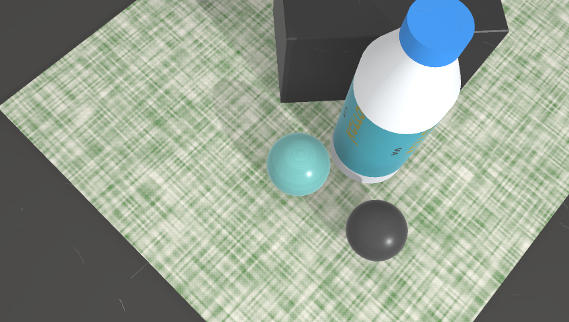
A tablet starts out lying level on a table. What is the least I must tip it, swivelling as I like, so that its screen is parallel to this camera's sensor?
roughly 20°
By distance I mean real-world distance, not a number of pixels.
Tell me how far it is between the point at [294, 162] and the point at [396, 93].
roughly 9.1 cm
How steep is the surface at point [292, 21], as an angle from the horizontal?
roughly 0°
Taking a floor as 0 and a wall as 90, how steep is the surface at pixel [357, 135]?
roughly 90°
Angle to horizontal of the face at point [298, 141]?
roughly 27°
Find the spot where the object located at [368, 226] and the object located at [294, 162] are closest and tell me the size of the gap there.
roughly 2.6 cm
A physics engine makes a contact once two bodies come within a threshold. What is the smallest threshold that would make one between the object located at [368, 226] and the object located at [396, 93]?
roughly 1.8 cm
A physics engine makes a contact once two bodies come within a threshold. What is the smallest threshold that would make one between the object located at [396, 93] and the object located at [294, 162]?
roughly 0.8 cm
